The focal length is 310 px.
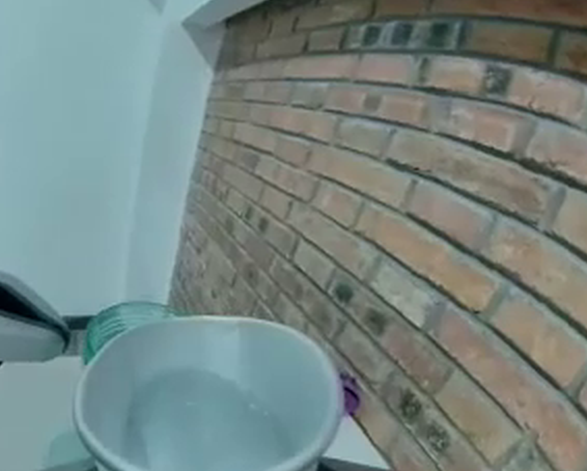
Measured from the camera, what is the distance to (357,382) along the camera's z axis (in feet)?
1.486

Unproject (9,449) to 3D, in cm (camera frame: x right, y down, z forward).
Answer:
(-29.0, 21.6, 18.8)

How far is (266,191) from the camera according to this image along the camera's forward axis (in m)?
0.732

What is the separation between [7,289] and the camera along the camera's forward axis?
0.176 metres

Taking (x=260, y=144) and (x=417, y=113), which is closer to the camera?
(x=417, y=113)

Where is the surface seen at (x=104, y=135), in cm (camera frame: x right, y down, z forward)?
(-70.1, -42.0, 107.5)

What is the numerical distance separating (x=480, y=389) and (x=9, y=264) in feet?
5.188

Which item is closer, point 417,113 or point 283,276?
point 417,113

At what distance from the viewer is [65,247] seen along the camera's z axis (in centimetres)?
112.5

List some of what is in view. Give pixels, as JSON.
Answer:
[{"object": "cup", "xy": [208, 455]}]

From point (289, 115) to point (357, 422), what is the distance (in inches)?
24.01

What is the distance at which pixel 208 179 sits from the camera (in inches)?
40.54

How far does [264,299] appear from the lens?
68.6cm

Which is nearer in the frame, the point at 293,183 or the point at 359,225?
the point at 359,225

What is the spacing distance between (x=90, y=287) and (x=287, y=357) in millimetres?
1514

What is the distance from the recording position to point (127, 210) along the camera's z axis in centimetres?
123.0

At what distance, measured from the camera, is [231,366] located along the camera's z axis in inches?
3.44
